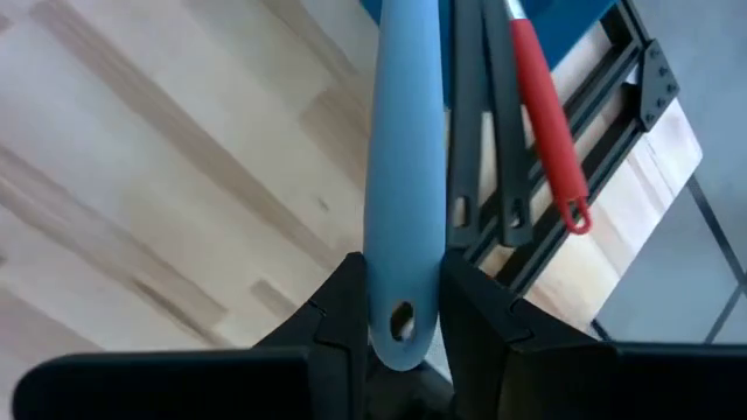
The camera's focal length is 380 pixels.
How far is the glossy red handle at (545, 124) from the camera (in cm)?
21.7
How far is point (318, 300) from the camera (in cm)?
7.5
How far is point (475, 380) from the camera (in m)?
0.077
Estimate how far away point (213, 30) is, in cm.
22.4
